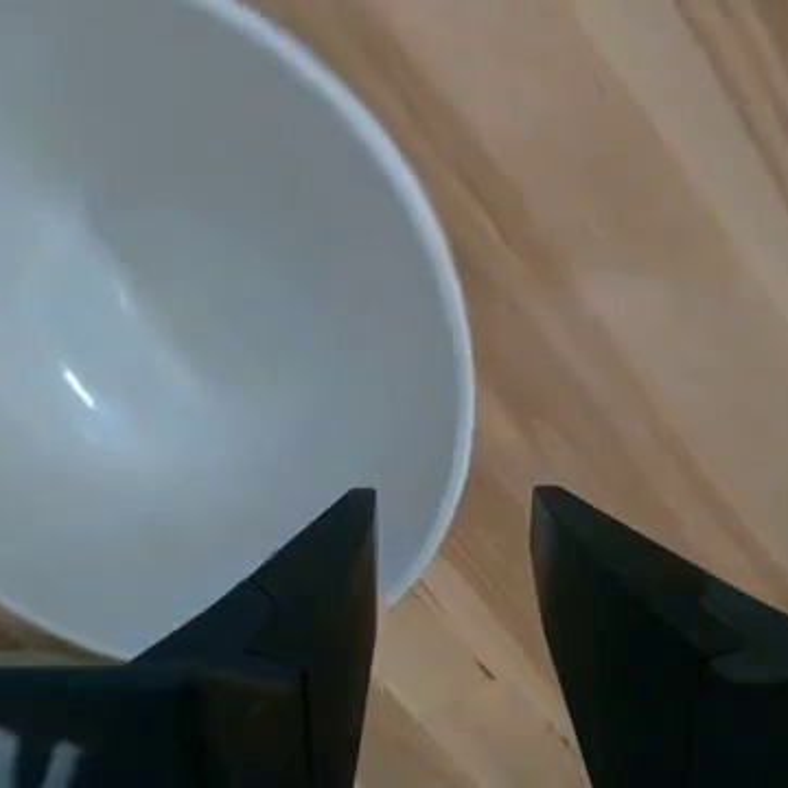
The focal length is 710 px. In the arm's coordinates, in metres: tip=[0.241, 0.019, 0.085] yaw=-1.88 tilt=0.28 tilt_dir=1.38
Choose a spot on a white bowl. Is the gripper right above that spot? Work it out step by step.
White bowl: at (123, 294)
Spot straight below the gripper: (533, 332)
Offset right in the image: about -0.112 m
Offset up in the image: about 0.009 m
Image right, in the arm's axes = (cos(yaw), sin(yaw)) = (cos(-1.88), sin(-1.88)) = (-0.304, -0.953)
Image up, in the arm's axes = (-sin(yaw), cos(yaw)) = (0.953, -0.304)
Move = offset right * image right + offset up * image up = -0.112 * (-0.304, -0.953) + 0.009 * (0.953, -0.304) = (0.043, 0.104) m
Target = tip + move = (0.241, 0.019) + (0.043, 0.104) = (0.284, 0.123) m
Length of the move = sqrt(0.043^2 + 0.104^2) = 0.113 m
Lined up (within 0.02 m)? 0.113 >= 0.02, so no
